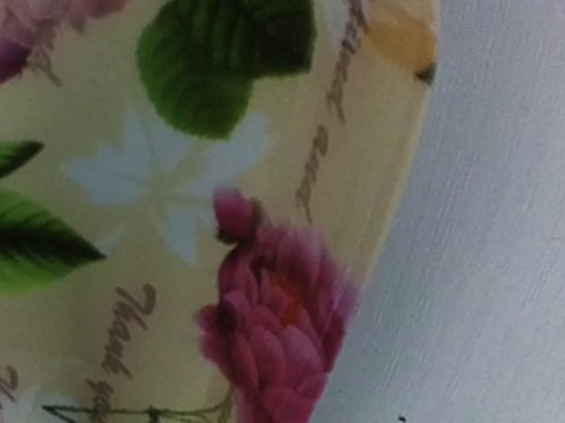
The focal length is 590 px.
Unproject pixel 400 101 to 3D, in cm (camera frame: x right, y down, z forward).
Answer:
(1.3, -1.2, 6.5)

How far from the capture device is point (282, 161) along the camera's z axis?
0.218 feet

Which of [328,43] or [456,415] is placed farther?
[456,415]

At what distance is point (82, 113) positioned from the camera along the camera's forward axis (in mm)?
63

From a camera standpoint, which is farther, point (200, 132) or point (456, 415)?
point (456, 415)

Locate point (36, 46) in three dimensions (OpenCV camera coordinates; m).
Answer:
(-0.027, -0.019, 0.060)

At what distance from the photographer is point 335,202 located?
0.224 feet

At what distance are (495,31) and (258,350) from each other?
4.9 centimetres

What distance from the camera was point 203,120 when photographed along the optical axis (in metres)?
0.065

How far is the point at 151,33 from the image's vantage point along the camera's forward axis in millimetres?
61

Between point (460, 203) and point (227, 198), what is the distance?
0.097ft

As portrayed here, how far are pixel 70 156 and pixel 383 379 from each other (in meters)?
0.053

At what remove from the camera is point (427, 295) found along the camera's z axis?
0.256 feet

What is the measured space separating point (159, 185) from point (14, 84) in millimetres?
21

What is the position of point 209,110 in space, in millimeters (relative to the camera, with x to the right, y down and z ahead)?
(-8, -11, 64)

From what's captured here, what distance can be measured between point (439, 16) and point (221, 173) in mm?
32

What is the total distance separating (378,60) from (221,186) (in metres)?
0.023

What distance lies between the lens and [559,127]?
0.070 metres

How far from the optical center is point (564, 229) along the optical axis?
2.95 inches

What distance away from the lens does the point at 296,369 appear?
7.4 cm
